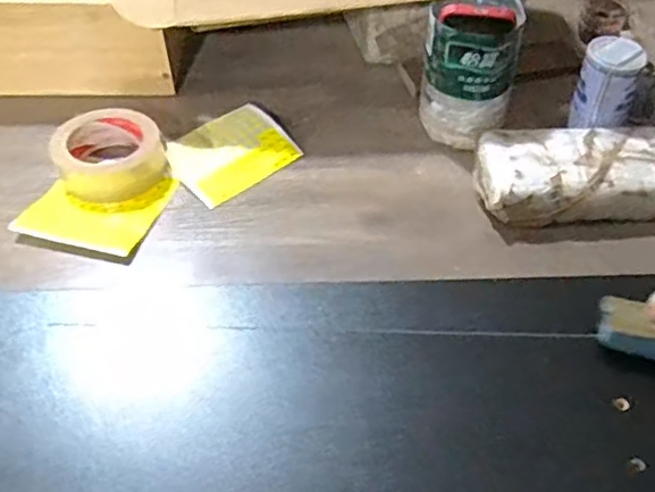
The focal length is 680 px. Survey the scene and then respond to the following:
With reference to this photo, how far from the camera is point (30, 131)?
84.6 centimetres

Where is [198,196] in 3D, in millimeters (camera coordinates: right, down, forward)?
(-137, -54, 770)

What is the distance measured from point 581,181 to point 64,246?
53.0 centimetres

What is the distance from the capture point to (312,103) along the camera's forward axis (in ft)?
2.893

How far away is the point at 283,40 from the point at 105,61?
0.762 feet

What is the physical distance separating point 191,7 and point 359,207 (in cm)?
27.9

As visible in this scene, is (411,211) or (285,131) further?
(285,131)

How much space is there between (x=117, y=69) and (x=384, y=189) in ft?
1.159

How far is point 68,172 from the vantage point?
29.79 inches

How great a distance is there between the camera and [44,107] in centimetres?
88.1

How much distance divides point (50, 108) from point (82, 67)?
7.1 cm

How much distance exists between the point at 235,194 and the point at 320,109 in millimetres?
179

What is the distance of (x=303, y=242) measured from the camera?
711 millimetres

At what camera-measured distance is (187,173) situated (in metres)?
0.787

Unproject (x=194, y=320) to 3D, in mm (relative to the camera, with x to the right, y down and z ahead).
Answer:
(-113, 65, 616)

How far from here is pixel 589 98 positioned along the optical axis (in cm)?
76.1

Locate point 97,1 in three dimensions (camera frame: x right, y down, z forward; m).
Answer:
(-0.254, -0.274, 0.811)

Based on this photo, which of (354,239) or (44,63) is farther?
(44,63)

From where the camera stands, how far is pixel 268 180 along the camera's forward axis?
78.8 centimetres

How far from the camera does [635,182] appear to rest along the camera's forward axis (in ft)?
2.294

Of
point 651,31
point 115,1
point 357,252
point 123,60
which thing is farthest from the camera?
point 651,31

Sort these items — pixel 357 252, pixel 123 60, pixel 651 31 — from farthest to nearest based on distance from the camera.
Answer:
pixel 651 31, pixel 123 60, pixel 357 252

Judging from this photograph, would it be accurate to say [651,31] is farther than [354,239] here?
Yes
